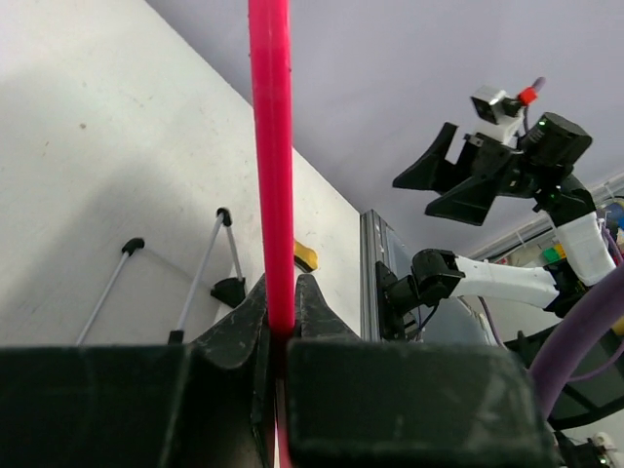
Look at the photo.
Between pixel (243,30) and pixel (327,336), the one that comes first in depth is pixel (327,336).
The photo places pixel (204,29) at a depth of 29.4 inches.
In this image, the depth of pixel (171,277) is roughly 15.7 inches.
Between pixel (444,130) and pixel (267,47), the lens is nearest to pixel (267,47).
The distance from the camera to pixel (522,183) is 20.3 inches.
